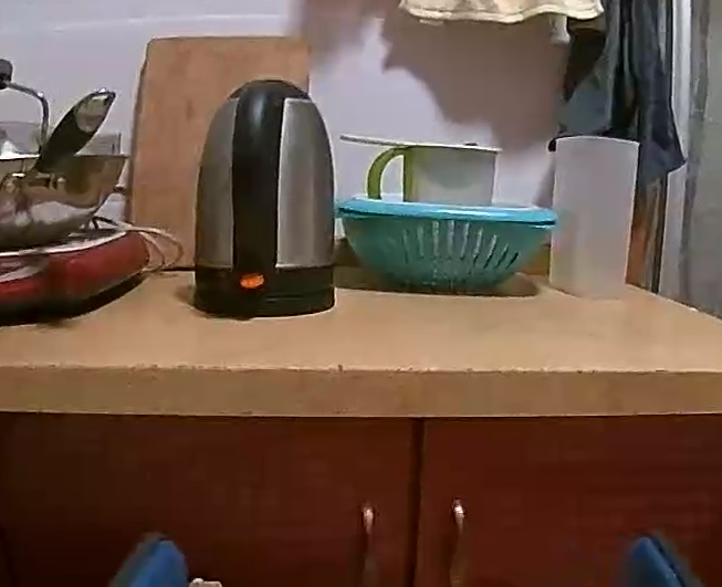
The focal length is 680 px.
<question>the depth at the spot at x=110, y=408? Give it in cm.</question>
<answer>48.6 centimetres from the camera.</answer>
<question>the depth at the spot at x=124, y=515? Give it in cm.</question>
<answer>51.5 centimetres from the camera.</answer>
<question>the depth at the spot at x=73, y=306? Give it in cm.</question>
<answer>67.0 centimetres from the camera.</answer>
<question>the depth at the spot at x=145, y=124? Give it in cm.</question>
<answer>97.8 centimetres from the camera.</answer>
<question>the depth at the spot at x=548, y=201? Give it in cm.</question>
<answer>108.2 centimetres from the camera.</answer>
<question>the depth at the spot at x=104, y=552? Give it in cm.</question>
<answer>51.9 centimetres from the camera.</answer>
